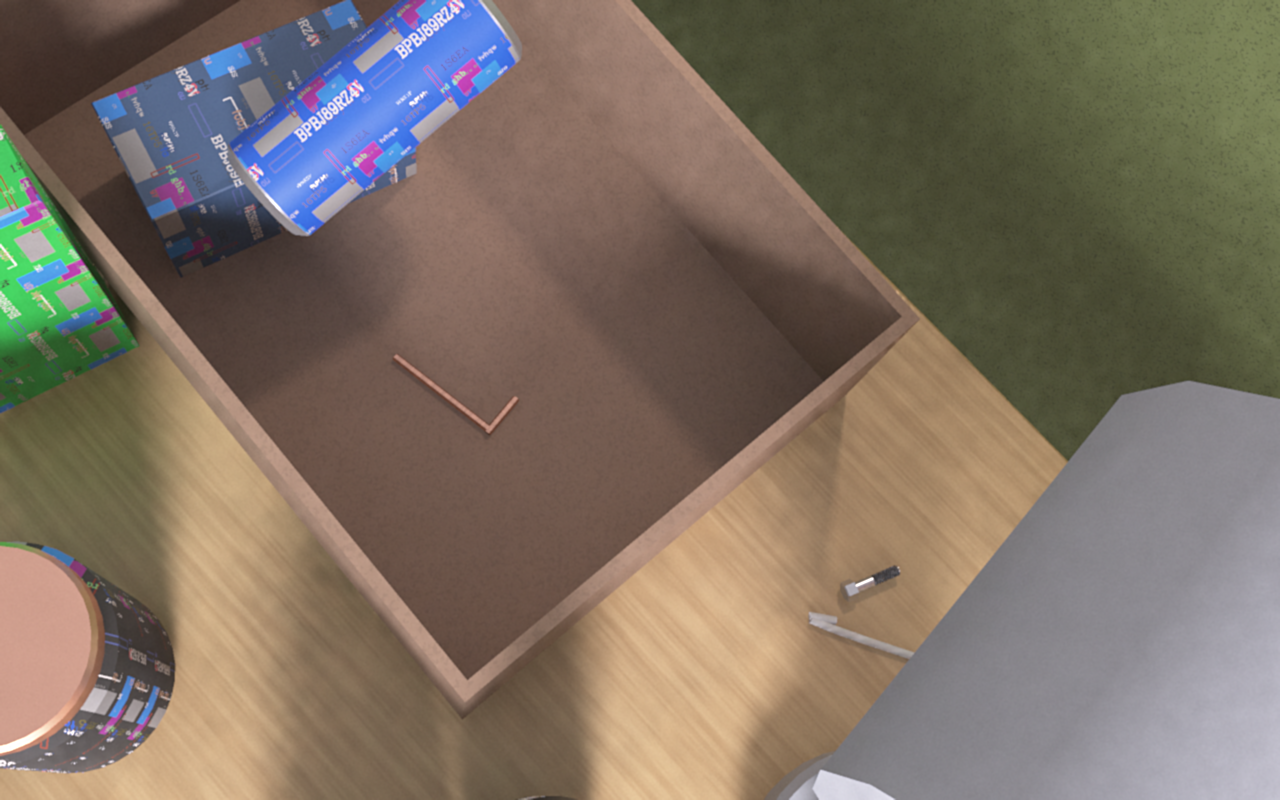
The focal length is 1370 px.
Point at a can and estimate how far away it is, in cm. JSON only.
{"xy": [371, 106], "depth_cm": 59.2}
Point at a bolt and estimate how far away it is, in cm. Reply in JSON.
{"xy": [866, 583], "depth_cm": 69.1}
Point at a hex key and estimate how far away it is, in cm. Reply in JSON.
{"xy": [454, 401], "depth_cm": 69.0}
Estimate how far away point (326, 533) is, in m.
0.560
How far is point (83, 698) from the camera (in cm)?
50.9
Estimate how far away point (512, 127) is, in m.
0.741
